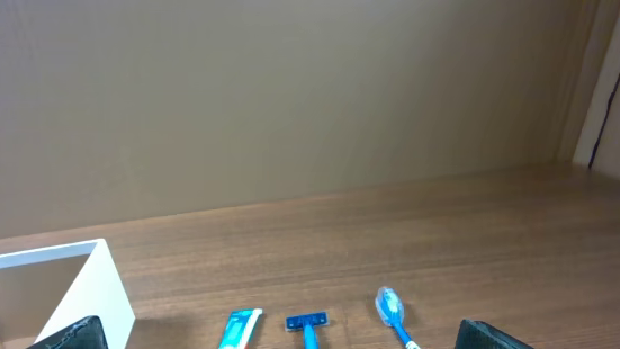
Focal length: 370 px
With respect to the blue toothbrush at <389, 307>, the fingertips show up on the left side of the frame.
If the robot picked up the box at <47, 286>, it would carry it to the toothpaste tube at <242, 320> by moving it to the right in the frame.
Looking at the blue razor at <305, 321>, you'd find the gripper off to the left in this shot.
